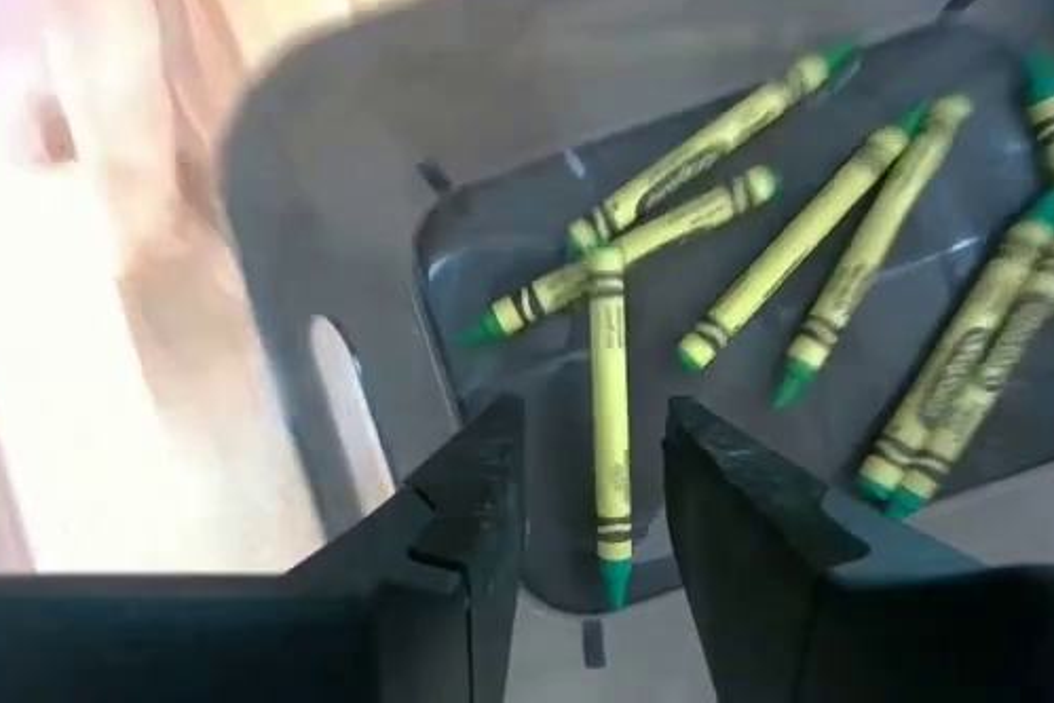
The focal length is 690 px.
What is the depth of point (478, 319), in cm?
18.7
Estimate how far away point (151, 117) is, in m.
0.194
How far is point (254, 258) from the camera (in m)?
0.191
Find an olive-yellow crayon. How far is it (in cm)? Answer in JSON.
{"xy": [919, 163], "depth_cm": 17.8}
